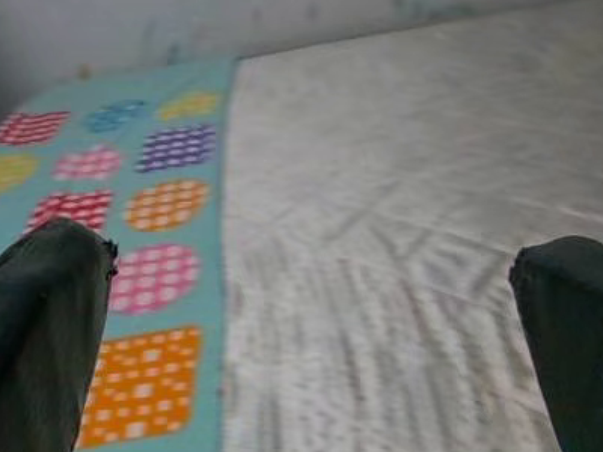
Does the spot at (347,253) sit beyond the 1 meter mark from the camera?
no
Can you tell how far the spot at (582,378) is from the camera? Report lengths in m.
around 0.086 meters
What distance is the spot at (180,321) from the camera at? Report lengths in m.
around 0.674 meters
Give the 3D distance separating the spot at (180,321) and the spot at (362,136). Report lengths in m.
around 0.437 meters
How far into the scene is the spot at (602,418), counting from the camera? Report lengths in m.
around 0.081 meters
